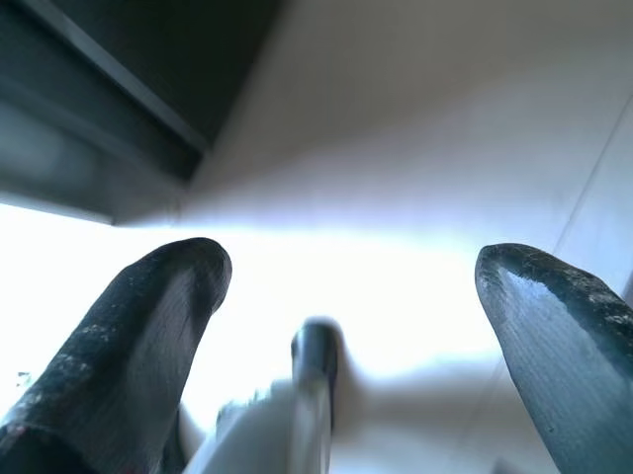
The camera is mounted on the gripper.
point 439,344 observed depth:
619 mm
range to point 147,295:
68 mm
lens-to-point 123,287 distance:
71 mm
